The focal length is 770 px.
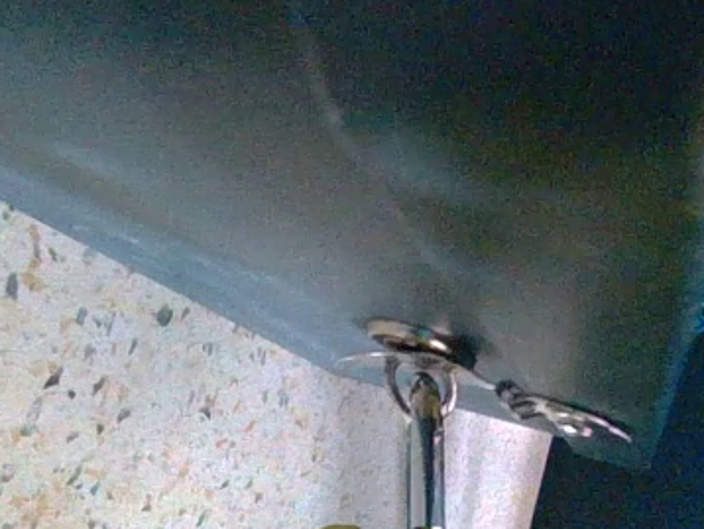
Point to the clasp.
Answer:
[415, 347]

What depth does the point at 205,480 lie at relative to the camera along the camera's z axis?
0.14m

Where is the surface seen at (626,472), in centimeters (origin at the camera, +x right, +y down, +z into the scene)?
(23.7, 18.0, 64.6)

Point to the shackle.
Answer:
[425,443]

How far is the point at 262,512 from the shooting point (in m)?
0.17

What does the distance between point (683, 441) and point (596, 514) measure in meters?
0.10

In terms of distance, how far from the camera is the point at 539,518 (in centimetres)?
66.1

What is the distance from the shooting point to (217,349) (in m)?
0.14

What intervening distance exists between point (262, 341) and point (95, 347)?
0.153 ft

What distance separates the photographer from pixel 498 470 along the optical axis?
0.42 meters

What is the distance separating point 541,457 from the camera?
0.58m

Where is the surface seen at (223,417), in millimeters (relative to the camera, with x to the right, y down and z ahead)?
(-24, 29, 143)

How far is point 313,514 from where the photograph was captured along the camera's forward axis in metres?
0.19

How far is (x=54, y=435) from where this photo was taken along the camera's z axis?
0.341 ft
